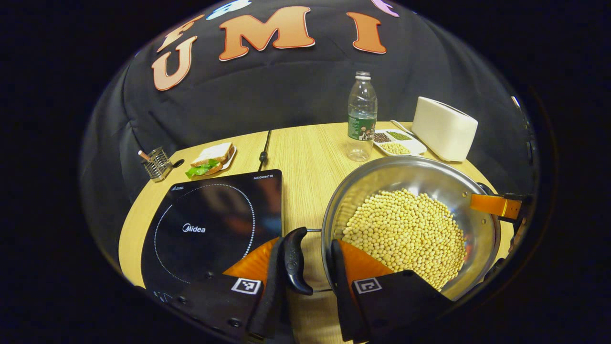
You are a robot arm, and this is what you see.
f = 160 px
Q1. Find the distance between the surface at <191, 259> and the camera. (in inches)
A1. 4.9 in

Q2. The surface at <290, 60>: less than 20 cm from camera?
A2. no

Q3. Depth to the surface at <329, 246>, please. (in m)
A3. 0.120 m

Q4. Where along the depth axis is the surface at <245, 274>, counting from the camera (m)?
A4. 0.073 m

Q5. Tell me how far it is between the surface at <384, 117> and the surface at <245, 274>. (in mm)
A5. 790 mm

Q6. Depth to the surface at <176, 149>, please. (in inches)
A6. 25.3 in

